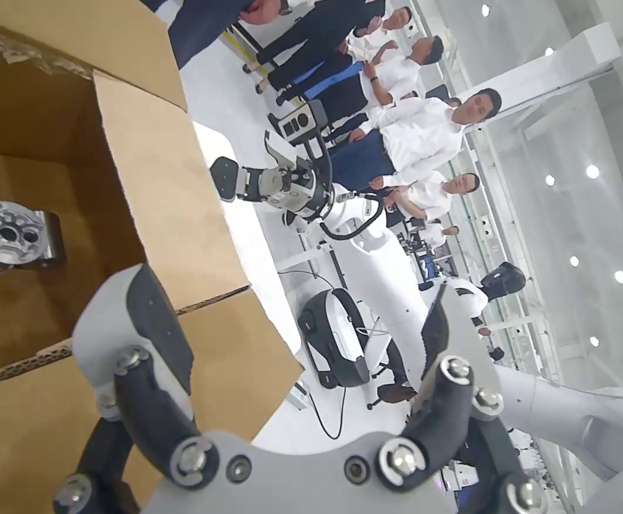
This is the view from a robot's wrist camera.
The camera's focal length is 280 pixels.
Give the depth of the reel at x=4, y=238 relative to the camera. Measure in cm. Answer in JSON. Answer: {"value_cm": 21.3}
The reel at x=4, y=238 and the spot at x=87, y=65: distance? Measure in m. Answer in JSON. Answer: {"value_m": 0.167}
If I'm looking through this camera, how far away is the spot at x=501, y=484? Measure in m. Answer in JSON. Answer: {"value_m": 0.060}
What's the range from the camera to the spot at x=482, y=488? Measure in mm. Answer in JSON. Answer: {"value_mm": 64}
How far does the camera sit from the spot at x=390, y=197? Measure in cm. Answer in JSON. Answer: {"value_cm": 261.6}
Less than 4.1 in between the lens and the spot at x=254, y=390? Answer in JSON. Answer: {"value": false}
